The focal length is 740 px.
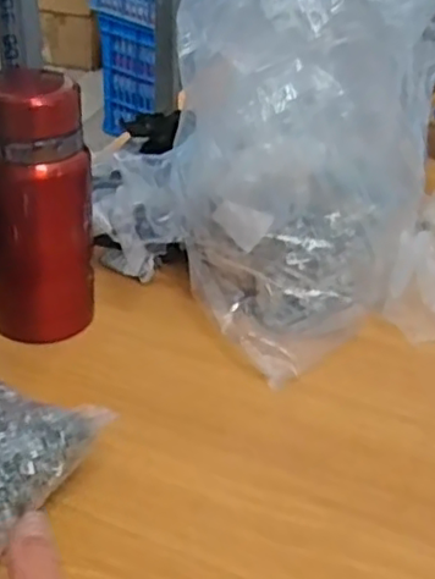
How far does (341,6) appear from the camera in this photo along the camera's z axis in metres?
0.44

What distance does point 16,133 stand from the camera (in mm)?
517

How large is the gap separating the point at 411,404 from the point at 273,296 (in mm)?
140

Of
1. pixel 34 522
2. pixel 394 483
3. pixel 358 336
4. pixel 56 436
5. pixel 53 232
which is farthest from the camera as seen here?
pixel 358 336

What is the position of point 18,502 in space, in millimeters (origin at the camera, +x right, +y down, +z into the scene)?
(-110, 118, 418)

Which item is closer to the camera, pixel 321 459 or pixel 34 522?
pixel 34 522

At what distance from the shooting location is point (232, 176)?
60.1 centimetres

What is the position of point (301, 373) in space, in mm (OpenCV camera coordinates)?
(67, 66, 587)

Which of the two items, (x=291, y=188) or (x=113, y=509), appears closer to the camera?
(x=113, y=509)

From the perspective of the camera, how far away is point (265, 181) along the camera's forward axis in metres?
0.58

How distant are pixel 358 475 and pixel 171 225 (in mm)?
255

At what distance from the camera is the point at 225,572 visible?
0.44m

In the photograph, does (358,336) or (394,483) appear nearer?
(394,483)

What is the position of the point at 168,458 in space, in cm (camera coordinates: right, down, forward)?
(-3.4, 11.6, 51.2)

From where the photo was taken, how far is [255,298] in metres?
0.62

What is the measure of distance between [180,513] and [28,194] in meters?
0.25

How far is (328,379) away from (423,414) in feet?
0.26

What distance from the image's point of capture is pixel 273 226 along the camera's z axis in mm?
593

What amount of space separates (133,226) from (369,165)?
0.662 ft

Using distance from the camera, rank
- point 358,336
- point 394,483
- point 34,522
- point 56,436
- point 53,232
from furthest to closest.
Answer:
point 358,336 → point 53,232 → point 394,483 → point 56,436 → point 34,522

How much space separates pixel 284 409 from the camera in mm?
555

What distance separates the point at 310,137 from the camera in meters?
0.56

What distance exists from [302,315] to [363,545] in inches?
8.32
